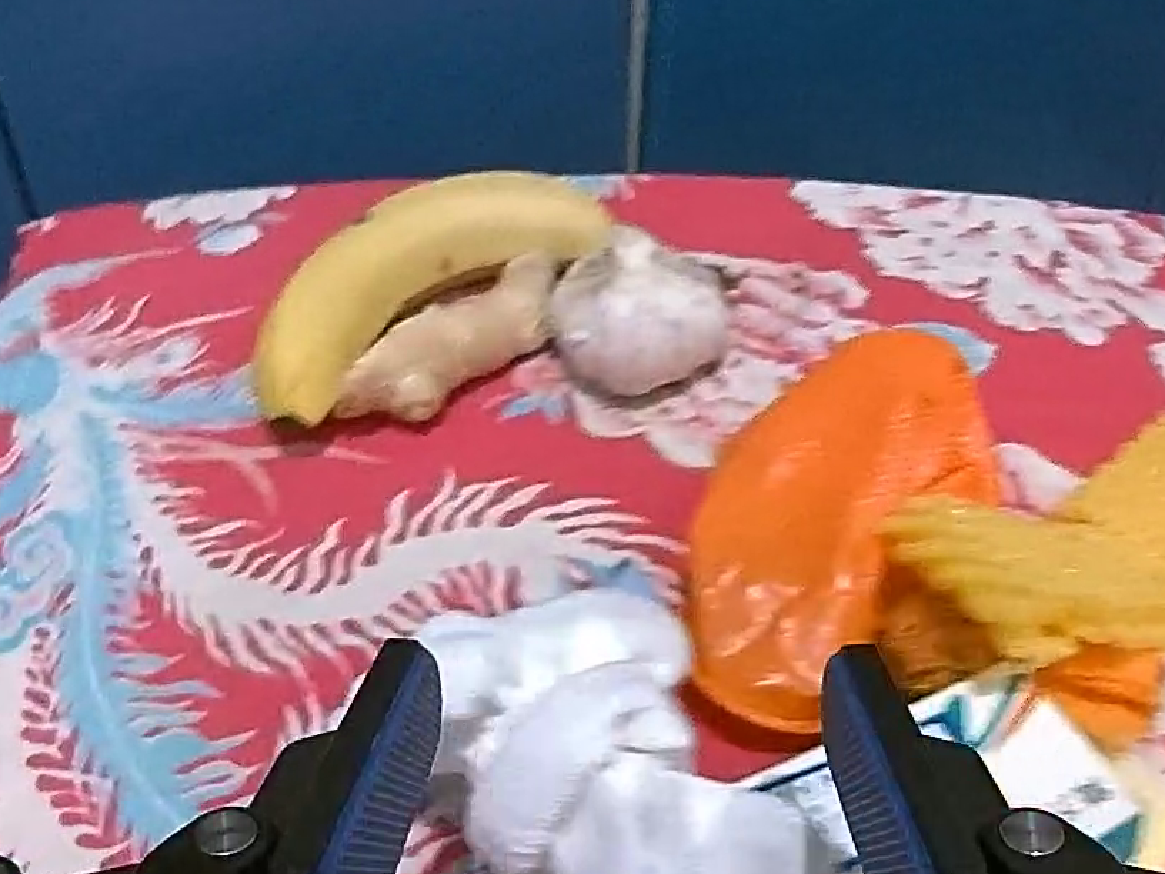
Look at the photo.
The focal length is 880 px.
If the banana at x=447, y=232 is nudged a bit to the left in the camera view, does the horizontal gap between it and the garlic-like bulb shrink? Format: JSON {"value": "no"}
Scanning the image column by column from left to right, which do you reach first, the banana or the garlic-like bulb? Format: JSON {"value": "the banana"}
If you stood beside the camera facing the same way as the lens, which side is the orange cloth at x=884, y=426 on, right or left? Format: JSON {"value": "right"}
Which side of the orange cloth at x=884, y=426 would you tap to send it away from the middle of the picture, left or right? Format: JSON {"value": "left"}
